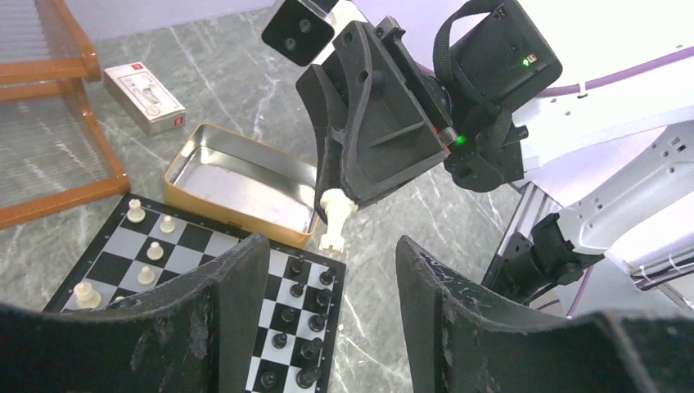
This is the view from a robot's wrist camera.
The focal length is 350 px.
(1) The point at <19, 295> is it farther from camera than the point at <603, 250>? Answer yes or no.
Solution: No
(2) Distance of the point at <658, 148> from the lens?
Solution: 0.385 m
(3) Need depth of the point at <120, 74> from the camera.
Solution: 0.487 m
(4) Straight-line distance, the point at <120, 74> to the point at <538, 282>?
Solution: 0.682 m
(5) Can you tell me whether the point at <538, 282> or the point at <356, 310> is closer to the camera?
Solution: The point at <356, 310>
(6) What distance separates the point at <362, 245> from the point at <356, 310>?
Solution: 0.100 m
